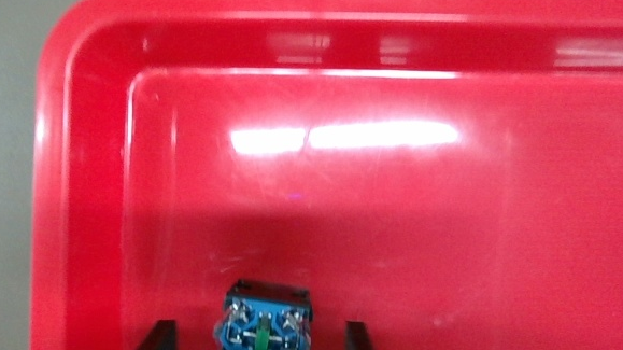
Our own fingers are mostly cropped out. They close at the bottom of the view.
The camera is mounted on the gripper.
Seen from the wrist camera, the red tray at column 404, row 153 is offset from the fingertips by sixty-one millimetres right.
The depth of the red tray is one hundred eighty-one millimetres.
In the wrist camera image, pointing straight at the red tray requires the gripper to move up.
